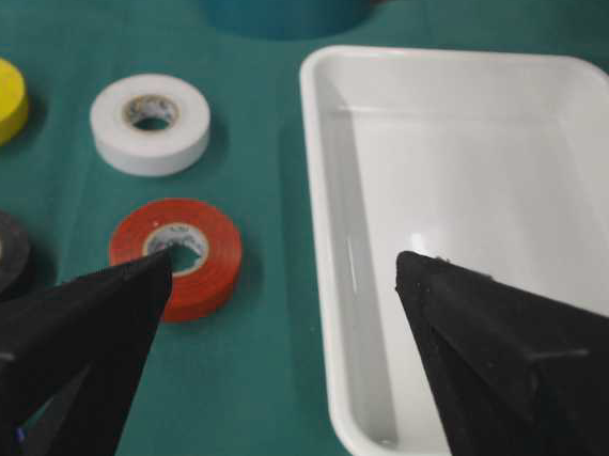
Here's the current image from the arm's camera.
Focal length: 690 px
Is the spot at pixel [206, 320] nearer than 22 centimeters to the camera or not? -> no
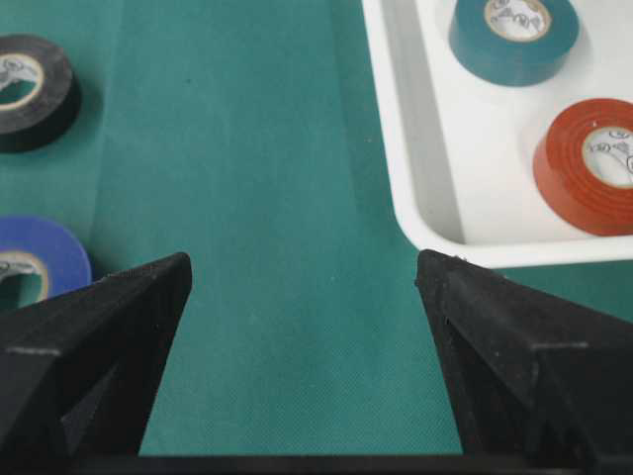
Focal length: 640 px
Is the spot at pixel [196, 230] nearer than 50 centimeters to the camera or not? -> yes
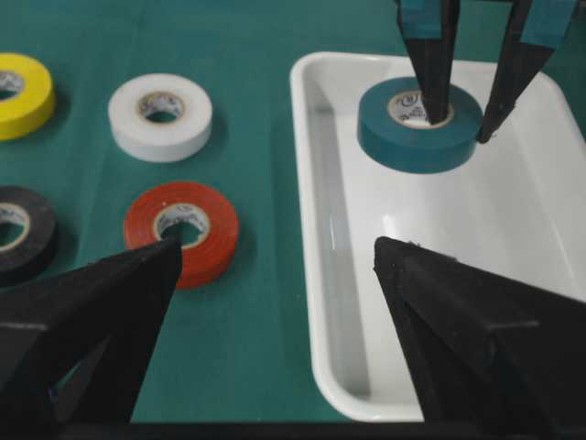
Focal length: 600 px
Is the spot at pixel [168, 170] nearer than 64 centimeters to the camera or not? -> yes
